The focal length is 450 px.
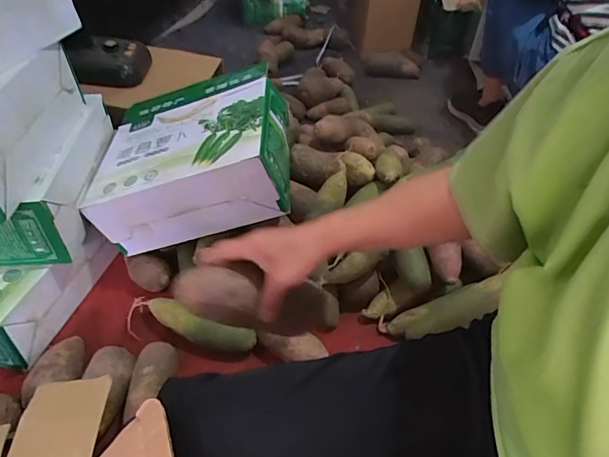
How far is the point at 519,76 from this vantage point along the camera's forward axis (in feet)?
3.744

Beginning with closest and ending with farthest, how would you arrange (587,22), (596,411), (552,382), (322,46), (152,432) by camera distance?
(596,411)
(552,382)
(152,432)
(587,22)
(322,46)

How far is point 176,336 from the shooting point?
0.811 meters

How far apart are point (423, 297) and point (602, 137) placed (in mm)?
627

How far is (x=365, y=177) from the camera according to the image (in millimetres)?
923

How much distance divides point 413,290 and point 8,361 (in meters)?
0.714

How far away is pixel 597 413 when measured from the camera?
0.730 feet

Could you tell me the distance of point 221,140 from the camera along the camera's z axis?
80.3 cm

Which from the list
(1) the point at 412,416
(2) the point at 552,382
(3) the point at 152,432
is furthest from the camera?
(1) the point at 412,416

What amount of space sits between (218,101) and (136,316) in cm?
45.4

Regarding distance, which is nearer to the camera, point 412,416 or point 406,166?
point 412,416

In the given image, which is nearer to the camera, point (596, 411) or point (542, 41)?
point (596, 411)

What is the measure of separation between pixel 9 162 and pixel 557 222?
70.5 centimetres

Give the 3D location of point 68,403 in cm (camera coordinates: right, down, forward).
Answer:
(-19.9, 14.8, 37.8)

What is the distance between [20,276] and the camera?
756 millimetres

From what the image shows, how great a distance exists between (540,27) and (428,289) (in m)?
0.706

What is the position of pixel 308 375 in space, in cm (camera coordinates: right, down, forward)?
(0.3, 11.6, 35.4)

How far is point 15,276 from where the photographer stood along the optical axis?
75.4 cm

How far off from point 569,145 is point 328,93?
1.292 m

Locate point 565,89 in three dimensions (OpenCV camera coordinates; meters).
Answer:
(0.155, -0.083, 0.265)

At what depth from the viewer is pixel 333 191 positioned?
0.826m

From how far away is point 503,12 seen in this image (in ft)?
4.108

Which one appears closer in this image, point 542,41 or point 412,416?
point 412,416
